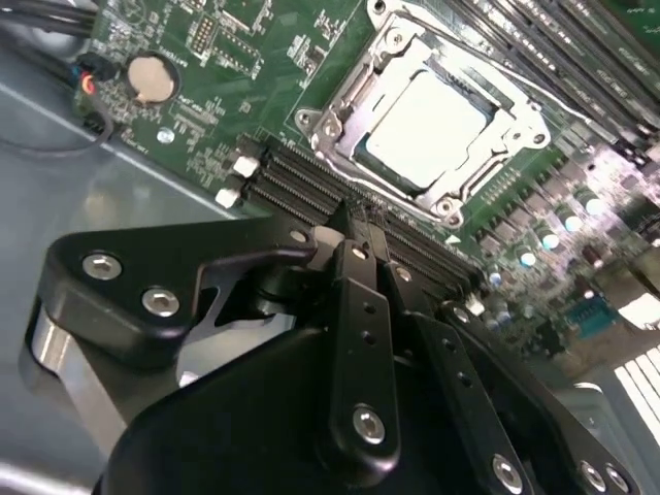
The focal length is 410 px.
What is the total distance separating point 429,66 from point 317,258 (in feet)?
0.345

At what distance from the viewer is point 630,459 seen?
0.190 meters

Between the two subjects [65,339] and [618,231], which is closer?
[65,339]

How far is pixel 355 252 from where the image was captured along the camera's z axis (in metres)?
0.120

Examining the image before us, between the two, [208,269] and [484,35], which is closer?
[208,269]

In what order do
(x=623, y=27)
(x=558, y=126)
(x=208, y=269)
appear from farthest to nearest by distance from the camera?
(x=558, y=126), (x=623, y=27), (x=208, y=269)

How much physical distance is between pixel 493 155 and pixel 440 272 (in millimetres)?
74

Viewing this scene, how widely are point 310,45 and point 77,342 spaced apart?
0.490ft

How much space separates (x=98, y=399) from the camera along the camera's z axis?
65mm

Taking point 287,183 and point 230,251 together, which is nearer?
point 230,251

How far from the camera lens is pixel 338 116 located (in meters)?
0.184

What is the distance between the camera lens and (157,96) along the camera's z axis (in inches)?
7.23

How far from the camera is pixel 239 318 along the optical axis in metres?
0.103

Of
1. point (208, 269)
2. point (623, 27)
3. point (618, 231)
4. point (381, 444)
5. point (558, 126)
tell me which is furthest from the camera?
point (618, 231)

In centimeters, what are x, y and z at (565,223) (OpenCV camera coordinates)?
(12.0, -1.1, 20.4)

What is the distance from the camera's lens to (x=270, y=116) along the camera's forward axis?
191mm

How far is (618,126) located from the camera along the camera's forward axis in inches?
7.11

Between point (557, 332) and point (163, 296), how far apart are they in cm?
24.8

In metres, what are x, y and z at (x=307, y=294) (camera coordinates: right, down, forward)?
(-0.006, 0.013, 0.112)

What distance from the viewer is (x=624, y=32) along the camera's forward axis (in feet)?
0.523

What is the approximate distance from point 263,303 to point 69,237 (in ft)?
0.157

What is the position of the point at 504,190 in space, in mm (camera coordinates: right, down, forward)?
(89, -28, 204)

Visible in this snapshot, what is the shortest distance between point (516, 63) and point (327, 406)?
0.166m
